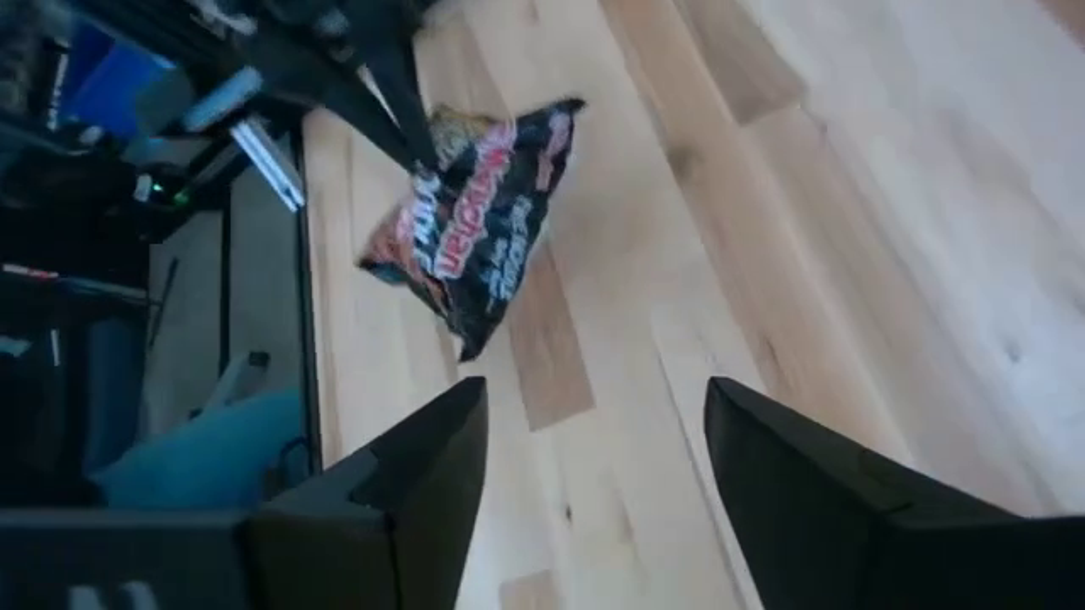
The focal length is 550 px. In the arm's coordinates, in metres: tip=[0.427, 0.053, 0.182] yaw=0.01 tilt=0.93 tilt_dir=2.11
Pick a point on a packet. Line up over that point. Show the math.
Packet: pixel (477, 222)
Spot straight below the gripper: (791, 481)
Gap right in the picture ≈ -0.103 m
Gap up in the picture ≈ 0.115 m
Picture right, in the arm's axes = (cos(yaw), sin(yaw)) = (cos(0.01), sin(0.01)) = (1.000, 0.010)
Picture up, in the arm's axes = (-sin(yaw), cos(yaw)) = (-0.010, 1.000)
Move = gap right × picture right + gap up × picture up = -0.103 × (1.000, 0.010) + 0.115 × (-0.010, 1.000) = (-0.104, 0.114) m
Goal = tip + move = (0.427, 0.053) + (-0.104, 0.114) = (0.323, 0.167) m
Length of the move = √((-0.104)² + 0.114²) = 0.154 m
Lined up before moving (within 0.02 m)? 0.154 ≥ 0.02, so no
